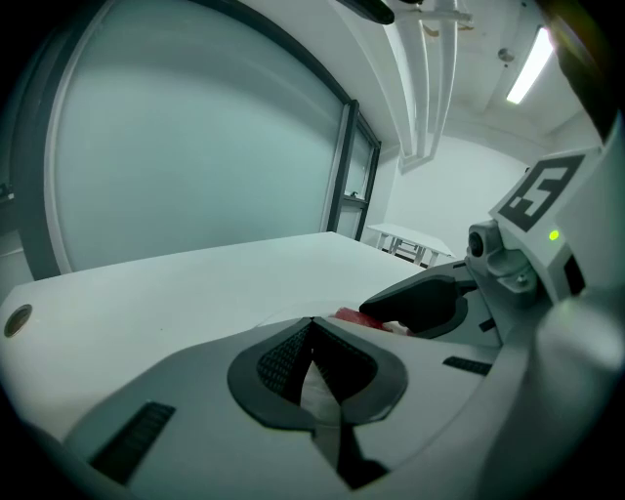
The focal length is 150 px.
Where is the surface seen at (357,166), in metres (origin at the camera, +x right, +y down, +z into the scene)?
(0.523, -0.946, 1.525)

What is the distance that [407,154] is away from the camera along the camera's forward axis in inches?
83.16

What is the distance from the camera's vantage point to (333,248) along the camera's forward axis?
41.2 cm

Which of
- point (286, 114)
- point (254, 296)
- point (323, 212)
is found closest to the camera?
point (254, 296)

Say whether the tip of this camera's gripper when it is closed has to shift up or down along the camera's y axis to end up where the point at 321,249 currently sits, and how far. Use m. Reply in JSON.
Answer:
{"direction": "up", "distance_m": 0.052}

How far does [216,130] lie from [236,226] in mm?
446

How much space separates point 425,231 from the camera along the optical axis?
2.289 meters

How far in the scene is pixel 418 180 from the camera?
2.180 metres

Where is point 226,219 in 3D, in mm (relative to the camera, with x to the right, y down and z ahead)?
(-408, -141, 635)

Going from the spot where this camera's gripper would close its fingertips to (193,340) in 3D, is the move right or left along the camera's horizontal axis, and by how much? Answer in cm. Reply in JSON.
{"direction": "left", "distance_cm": 12.4}

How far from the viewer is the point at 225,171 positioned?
1.792 ft

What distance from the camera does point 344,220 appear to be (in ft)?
5.567

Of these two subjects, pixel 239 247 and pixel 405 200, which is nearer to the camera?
pixel 239 247

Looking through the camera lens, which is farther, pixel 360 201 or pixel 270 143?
pixel 360 201

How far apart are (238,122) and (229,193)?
1.078ft

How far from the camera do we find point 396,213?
253.6cm

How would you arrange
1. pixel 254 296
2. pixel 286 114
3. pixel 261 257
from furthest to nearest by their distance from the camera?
pixel 286 114
pixel 261 257
pixel 254 296

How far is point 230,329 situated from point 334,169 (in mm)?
1296

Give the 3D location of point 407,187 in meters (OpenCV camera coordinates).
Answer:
(1.751, -1.138, 2.320)

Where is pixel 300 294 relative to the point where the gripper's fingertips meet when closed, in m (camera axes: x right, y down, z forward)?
(-0.026, 0.014, 0.101)

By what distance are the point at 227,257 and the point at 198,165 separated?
0.483 m

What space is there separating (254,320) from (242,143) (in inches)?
28.88

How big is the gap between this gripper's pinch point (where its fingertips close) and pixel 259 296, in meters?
0.114

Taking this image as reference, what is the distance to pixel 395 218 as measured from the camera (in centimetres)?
257.1

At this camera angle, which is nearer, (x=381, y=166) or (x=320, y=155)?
(x=320, y=155)

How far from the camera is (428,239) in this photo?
1030 millimetres

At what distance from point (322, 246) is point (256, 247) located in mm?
179
